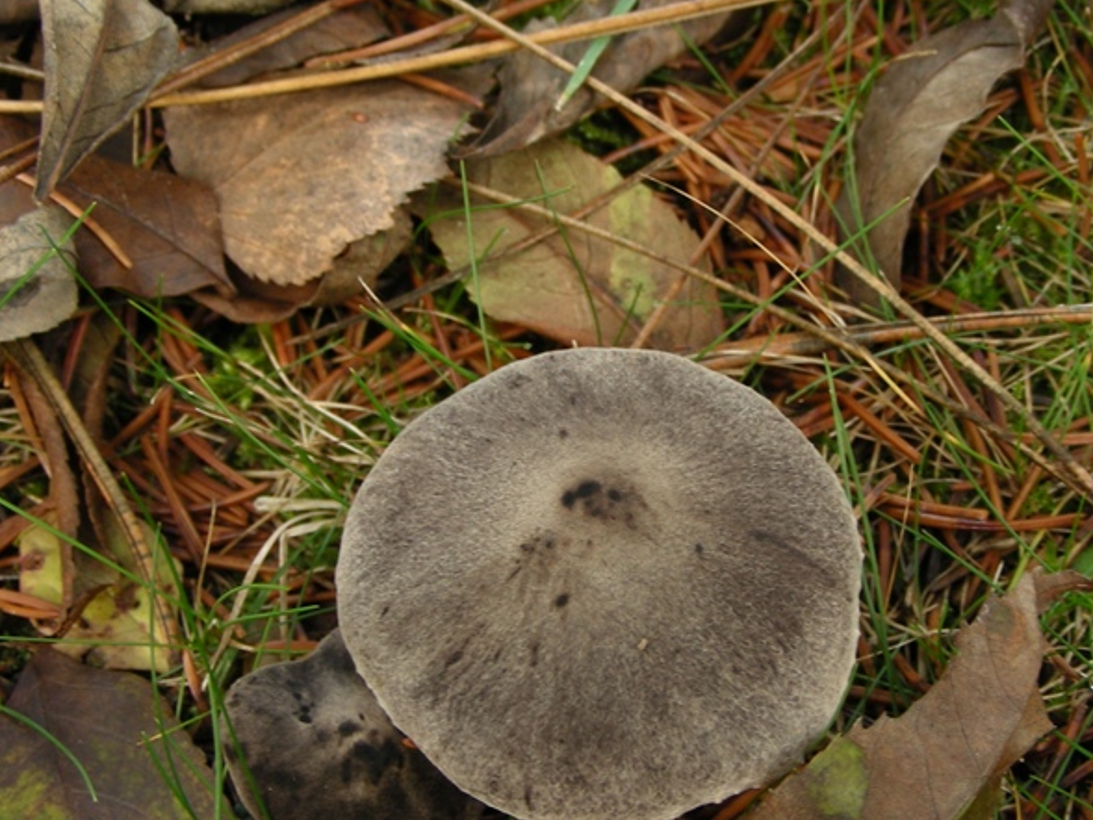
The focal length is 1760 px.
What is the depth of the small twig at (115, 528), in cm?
29.2
